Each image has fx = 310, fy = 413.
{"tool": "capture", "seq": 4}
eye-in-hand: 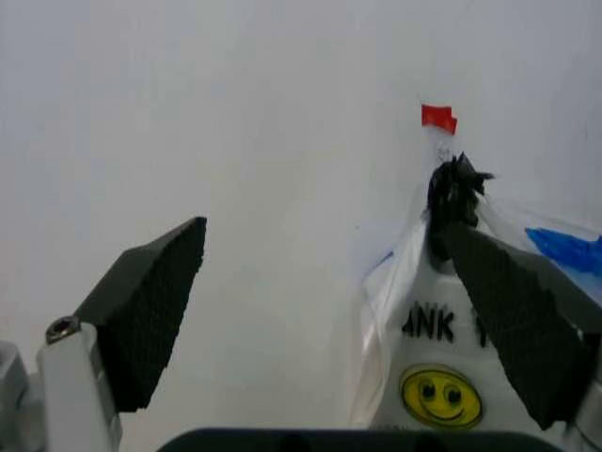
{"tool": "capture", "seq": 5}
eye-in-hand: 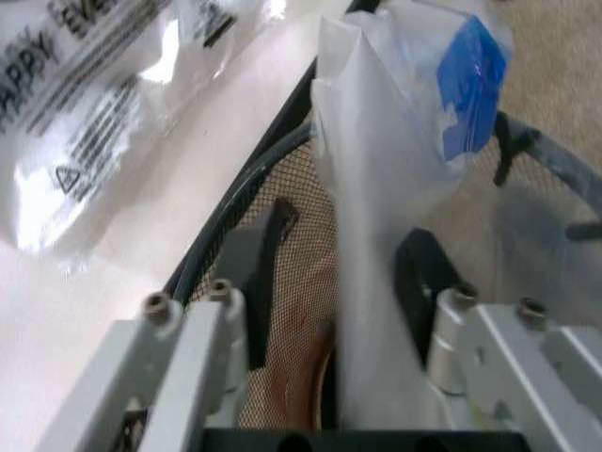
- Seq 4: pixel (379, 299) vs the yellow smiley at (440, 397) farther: yellow smiley at (440, 397)
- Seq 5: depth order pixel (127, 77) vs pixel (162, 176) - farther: pixel (162, 176)
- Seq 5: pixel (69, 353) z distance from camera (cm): 39.3
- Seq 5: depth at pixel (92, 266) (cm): 37.2
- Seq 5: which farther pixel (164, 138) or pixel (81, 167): pixel (164, 138)
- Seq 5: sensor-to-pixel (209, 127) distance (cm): 41.7
